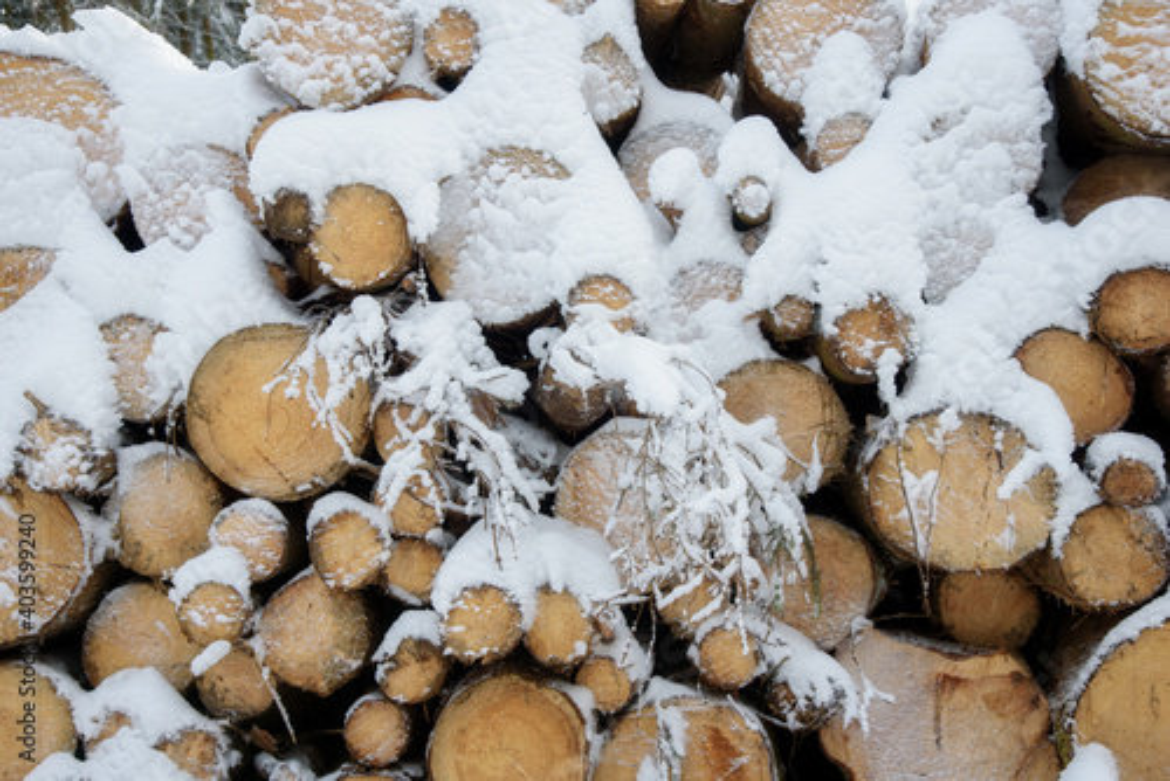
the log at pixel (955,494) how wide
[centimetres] I'd say 35.0 centimetres.
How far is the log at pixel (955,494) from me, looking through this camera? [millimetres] I'd estimate 1657 millimetres.
